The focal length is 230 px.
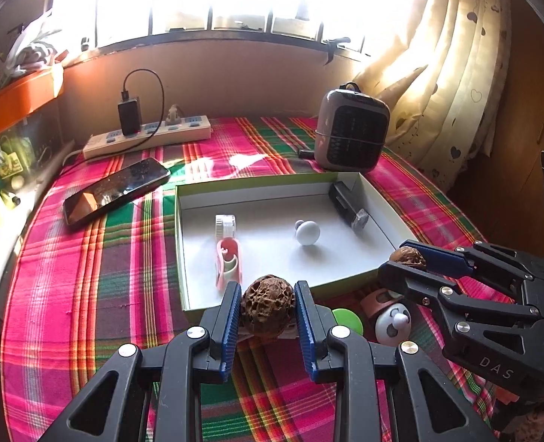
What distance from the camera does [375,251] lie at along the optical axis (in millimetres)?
245

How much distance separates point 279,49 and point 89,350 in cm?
63.9

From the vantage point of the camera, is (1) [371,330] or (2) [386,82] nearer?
(1) [371,330]

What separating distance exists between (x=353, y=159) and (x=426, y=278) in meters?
0.28

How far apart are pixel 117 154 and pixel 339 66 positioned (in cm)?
57.4

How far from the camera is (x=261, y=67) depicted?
0.47 meters

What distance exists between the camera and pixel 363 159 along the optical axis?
0.35 metres

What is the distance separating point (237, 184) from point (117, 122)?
1.416ft

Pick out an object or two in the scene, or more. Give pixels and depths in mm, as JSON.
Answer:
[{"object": "power strip", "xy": [170, 135], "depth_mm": 367}, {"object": "phone", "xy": [115, 190], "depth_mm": 252}, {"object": "rough brown walnut", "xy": [268, 305], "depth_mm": 99}, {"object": "black stapler", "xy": [347, 205], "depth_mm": 263}, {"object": "shallow white box", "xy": [266, 199], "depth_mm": 284}, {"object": "pink tape dispenser", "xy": [227, 263], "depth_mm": 194}]

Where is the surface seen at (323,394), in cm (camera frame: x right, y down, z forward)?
(4.0, 13.0, 13.4)

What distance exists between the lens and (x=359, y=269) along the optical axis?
224 mm

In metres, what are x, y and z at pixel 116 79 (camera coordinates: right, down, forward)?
(-0.353, -0.333, 0.368)

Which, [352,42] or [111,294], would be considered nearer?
[111,294]

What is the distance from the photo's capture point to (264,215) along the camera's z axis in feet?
0.86

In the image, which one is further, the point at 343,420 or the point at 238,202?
the point at 238,202

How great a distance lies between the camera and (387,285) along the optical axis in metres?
0.13

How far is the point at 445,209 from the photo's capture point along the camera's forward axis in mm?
351

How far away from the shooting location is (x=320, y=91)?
1.795 feet
